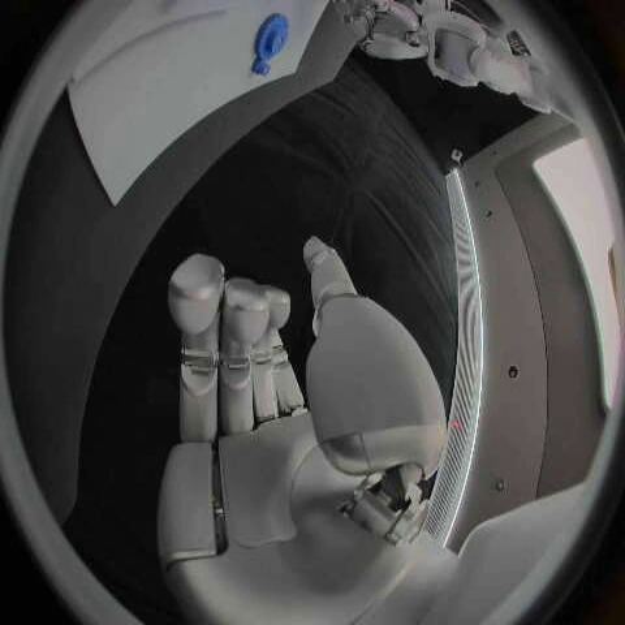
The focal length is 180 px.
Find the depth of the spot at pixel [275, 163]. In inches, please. It's 25.9 in away.
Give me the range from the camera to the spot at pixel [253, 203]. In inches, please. I'd estimate 23.2 in.
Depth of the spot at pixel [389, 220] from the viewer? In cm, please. It's roughly 93.9 cm from the lens.
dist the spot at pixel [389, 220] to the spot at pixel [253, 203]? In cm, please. About 79.0 cm, straight-line.
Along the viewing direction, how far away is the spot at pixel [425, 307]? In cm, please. I'd say 96.4 cm.
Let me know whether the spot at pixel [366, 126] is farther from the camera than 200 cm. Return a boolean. false
